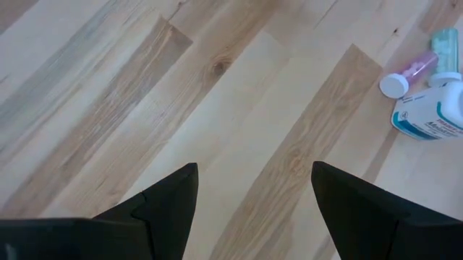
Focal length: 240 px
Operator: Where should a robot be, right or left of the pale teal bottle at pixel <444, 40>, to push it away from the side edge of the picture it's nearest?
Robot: right
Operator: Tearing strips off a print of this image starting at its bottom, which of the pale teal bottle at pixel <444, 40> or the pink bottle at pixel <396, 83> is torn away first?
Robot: the pink bottle
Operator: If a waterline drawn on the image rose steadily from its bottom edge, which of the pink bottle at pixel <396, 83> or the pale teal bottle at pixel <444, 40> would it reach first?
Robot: the pink bottle
